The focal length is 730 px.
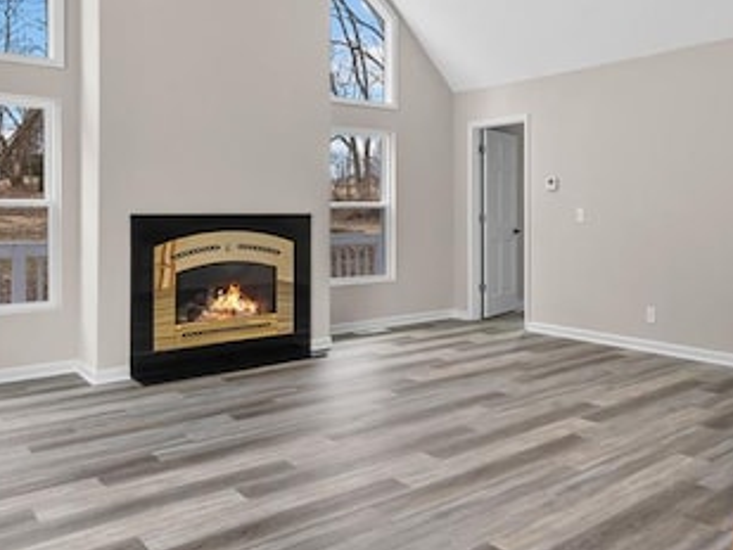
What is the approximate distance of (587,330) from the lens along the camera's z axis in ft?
20.6

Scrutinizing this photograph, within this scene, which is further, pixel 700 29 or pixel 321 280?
pixel 321 280

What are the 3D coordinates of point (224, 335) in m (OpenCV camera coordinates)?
(-0.99, 0.41, 5.77)

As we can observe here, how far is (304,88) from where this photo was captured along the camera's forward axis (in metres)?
5.88

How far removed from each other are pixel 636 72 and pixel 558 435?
3243 millimetres

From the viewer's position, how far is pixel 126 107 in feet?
17.2

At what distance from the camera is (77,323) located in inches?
228

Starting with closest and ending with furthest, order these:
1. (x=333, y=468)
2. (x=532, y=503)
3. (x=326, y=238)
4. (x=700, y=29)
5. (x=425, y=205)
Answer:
(x=532, y=503) → (x=333, y=468) → (x=700, y=29) → (x=326, y=238) → (x=425, y=205)

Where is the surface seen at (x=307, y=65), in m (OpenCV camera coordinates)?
(-0.45, -1.68, 5.86)

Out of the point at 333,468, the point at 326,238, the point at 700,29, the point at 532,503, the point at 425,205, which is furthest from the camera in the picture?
the point at 425,205

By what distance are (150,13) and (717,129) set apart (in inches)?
163

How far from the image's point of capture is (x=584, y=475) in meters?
3.26

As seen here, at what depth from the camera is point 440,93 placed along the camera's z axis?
7.43 metres

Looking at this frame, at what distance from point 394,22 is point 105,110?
9.96ft

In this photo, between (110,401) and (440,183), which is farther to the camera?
(440,183)

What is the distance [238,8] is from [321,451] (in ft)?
11.2

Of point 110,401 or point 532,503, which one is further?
point 110,401

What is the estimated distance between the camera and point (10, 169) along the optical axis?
5522 mm

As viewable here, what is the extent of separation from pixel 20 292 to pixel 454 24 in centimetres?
407

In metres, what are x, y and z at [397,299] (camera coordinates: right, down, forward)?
(0.34, 0.22, 7.32)

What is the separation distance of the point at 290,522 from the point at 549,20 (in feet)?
14.8

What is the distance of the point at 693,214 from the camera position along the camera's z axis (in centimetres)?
523

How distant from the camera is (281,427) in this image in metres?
4.24
